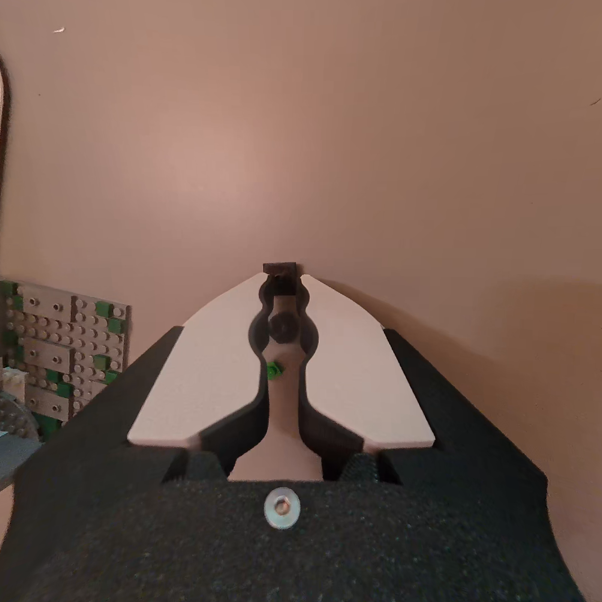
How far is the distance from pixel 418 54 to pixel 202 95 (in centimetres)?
9.7

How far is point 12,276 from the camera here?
17.6 cm

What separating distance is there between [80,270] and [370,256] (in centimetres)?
16.2

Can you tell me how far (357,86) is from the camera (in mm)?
133

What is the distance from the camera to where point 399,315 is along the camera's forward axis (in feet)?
0.480

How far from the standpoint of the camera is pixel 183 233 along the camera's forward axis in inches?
6.13

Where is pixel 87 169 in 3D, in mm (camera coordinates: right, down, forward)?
(-116, -71, 158)

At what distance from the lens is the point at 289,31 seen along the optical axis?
13.3cm

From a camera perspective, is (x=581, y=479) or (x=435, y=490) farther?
(x=581, y=479)

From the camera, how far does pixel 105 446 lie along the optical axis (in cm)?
5.9

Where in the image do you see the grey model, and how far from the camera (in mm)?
(56,345), 172 mm

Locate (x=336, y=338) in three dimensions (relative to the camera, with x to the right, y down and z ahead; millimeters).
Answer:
(10, 11, 91)

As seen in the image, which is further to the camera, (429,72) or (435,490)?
(429,72)

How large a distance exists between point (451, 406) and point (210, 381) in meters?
0.058

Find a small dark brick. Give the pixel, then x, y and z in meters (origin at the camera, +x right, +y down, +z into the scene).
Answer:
[279, 268], at (-0.011, -0.016, 0.145)

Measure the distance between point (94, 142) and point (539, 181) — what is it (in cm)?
21.2

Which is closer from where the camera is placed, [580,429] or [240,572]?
[240,572]

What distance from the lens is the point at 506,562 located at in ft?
0.149

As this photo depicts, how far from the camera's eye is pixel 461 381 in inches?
5.79
